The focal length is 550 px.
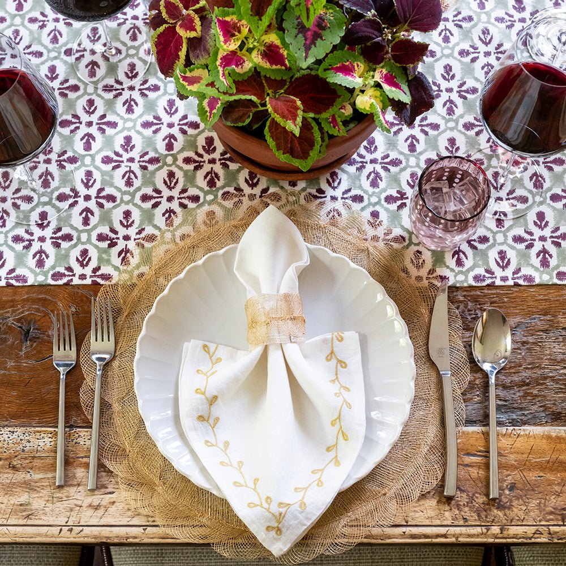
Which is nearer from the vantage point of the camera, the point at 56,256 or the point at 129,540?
the point at 129,540

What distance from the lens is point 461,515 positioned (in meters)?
0.72

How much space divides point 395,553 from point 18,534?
24.2 inches

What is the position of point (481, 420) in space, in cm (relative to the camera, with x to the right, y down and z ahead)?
(27, 19, 77)

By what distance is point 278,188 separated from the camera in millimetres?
875

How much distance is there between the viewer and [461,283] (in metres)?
0.83

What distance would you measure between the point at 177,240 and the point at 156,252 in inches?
1.4

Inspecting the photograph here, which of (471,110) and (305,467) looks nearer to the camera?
(305,467)

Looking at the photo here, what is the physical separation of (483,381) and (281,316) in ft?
1.01

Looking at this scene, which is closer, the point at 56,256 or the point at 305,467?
the point at 305,467

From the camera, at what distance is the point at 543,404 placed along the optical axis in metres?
0.78

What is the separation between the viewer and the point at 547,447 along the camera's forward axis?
758mm

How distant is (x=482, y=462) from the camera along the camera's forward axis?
0.75 metres

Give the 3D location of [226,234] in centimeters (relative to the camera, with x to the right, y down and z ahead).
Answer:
(-8, -7, 83)

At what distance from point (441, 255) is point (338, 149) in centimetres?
24

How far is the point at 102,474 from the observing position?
0.74m

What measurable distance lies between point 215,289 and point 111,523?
334 millimetres

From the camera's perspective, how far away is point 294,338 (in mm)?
712

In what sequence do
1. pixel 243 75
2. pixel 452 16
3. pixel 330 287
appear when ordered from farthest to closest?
pixel 452 16, pixel 330 287, pixel 243 75

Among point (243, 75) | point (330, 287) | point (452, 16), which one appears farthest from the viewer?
point (452, 16)

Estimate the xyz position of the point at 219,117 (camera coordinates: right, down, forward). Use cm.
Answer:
(-8, -21, 69)

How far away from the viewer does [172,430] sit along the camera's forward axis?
2.36 ft

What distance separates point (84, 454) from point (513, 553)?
0.76 metres
